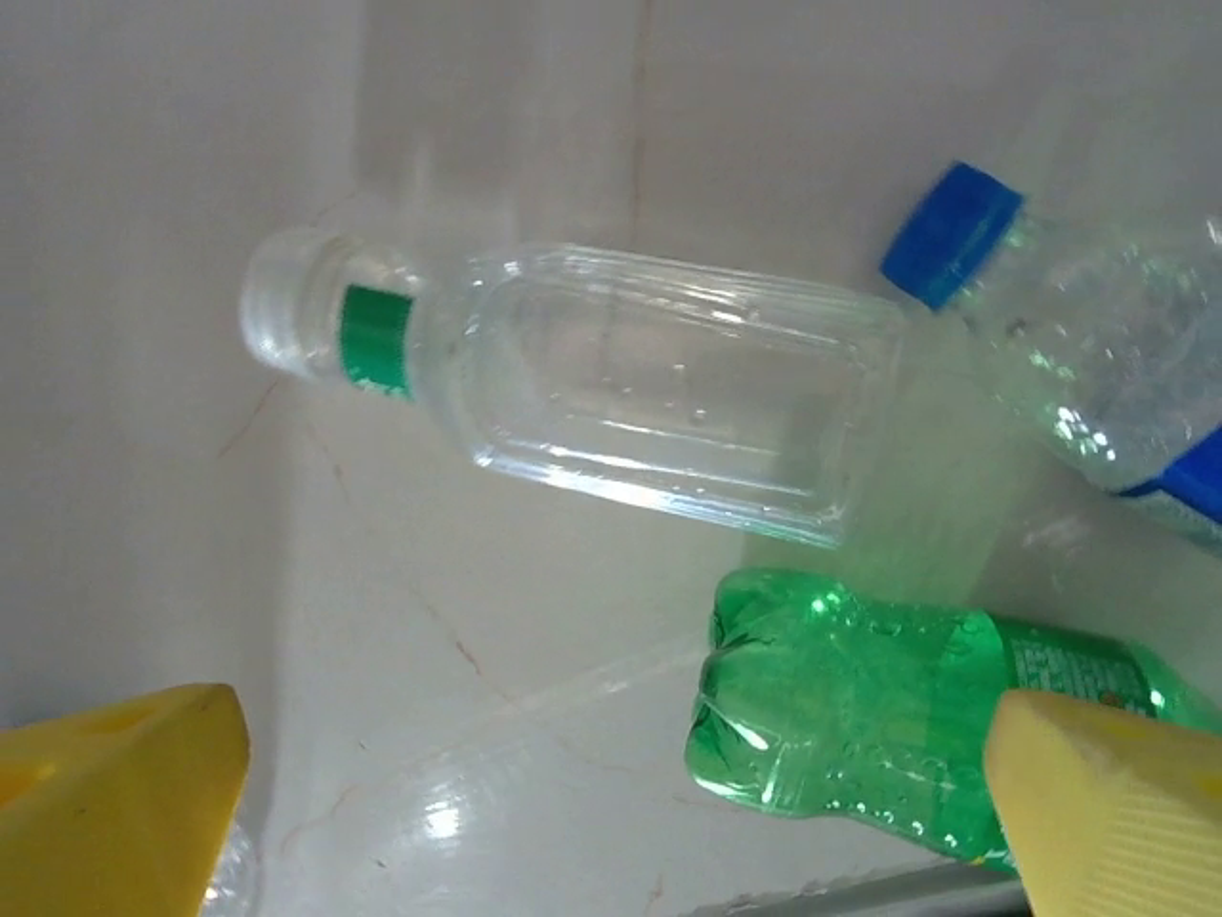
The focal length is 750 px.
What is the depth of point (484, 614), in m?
0.248
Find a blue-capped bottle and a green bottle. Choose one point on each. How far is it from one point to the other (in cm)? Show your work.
Blue-capped bottle: at (1070, 325), depth ≈ 15.2 cm
Green bottle: at (898, 736), depth ≈ 17.3 cm
Offset in the image plane ≈ 9.6 cm
Depth offset = 17.3 - 15.2 = 2.1 cm
Total distance = sqrt(offset in the image plane^2 + depth offset^2) = sqrt(9.6^2 + 2.1^2) = 9.8 cm
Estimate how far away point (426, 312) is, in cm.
17.8
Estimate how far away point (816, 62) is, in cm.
19.2
